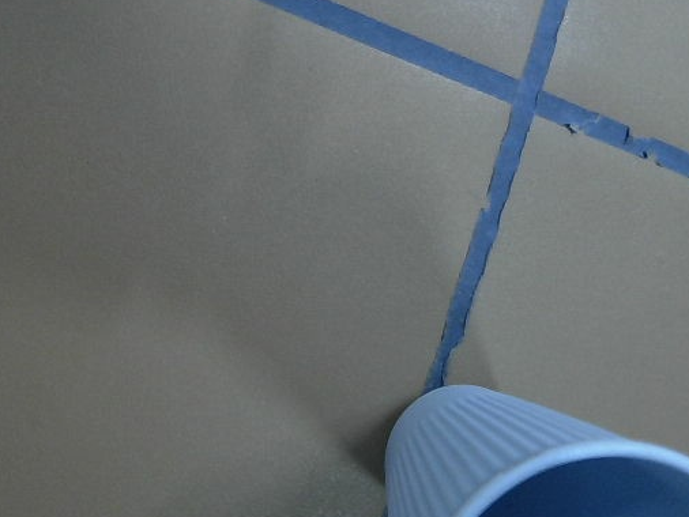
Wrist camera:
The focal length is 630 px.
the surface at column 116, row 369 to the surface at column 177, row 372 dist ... 0.8 inches
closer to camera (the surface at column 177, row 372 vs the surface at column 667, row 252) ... The surface at column 177, row 372
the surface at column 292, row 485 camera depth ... 9.1 inches
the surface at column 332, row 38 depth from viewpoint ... 8.9 inches
